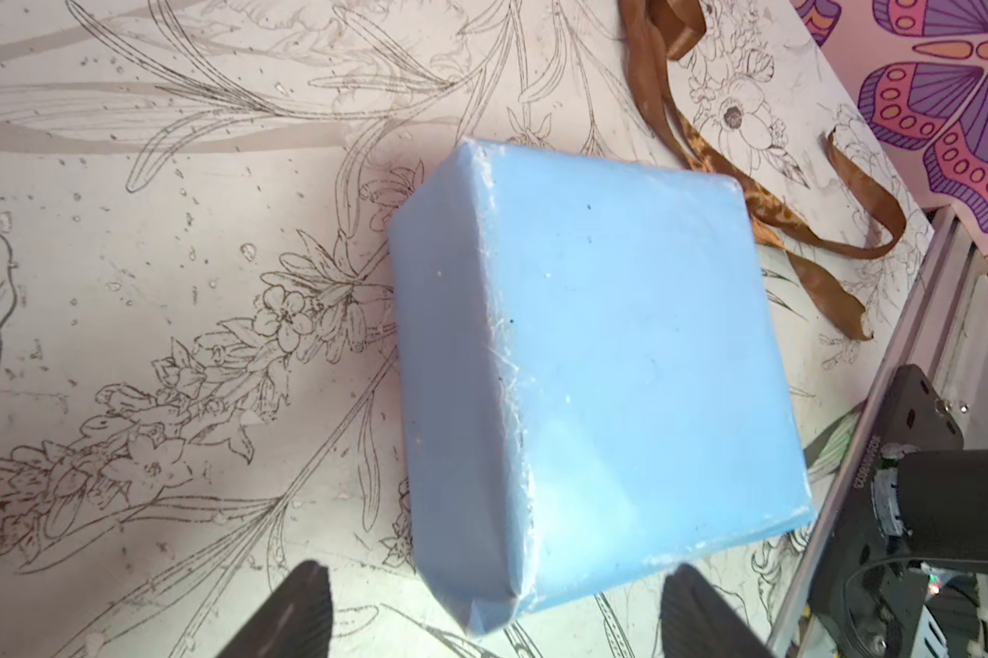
The side-to-side move that centers the gripper on the brown ribbon seen at <635, 39> is 8.4 cm to the right.
Depth-wise, along the approach, the brown ribbon seen at <635, 39> lies in front of the fingers by 30.1 cm.
In the camera picture, the jaws need to travel toward the brown ribbon seen at <635, 39> by going up.
